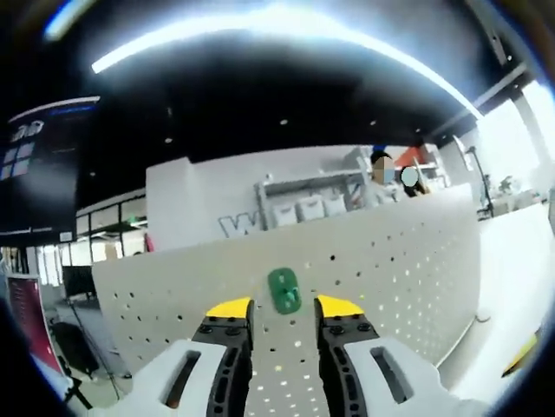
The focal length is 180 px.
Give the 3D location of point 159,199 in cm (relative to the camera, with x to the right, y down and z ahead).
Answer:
(-177.6, -19.3, 225.7)

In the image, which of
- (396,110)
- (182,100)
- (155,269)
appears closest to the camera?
(155,269)

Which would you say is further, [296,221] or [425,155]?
[425,155]

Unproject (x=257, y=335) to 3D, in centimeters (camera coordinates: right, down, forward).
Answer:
(-2.2, 11.3, 14.2)

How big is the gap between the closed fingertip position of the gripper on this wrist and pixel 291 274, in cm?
3.6

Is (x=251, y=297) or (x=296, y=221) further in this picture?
(x=296, y=221)

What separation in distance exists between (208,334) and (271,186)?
7.330 ft

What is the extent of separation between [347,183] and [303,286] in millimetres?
3022

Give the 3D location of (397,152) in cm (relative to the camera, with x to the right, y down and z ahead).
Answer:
(255.9, -132.1, 332.0)

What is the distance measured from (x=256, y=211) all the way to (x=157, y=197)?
1.512 metres

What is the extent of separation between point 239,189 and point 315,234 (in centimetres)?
257.9

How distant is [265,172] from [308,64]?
1664 millimetres

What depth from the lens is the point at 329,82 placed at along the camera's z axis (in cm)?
176.8

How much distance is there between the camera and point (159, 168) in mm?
2359

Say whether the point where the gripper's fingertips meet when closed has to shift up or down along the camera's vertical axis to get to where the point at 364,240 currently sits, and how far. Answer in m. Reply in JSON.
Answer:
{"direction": "up", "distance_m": 0.022}

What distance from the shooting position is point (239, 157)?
2.737 metres

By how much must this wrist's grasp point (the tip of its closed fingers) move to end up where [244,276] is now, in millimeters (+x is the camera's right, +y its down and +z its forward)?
(-29, 5, 26)

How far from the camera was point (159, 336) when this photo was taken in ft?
0.400

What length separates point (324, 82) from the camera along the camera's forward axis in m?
1.779

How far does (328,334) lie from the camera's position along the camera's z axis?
0.063 metres

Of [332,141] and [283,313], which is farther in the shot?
[332,141]

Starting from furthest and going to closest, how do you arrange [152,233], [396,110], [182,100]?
1. [396,110]
2. [152,233]
3. [182,100]

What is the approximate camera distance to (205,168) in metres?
2.637

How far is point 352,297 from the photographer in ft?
0.540

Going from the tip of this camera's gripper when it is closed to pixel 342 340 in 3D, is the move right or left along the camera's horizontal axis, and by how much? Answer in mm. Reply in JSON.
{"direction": "right", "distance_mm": 27}

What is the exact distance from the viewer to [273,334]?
145mm

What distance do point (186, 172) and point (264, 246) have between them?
2.732m
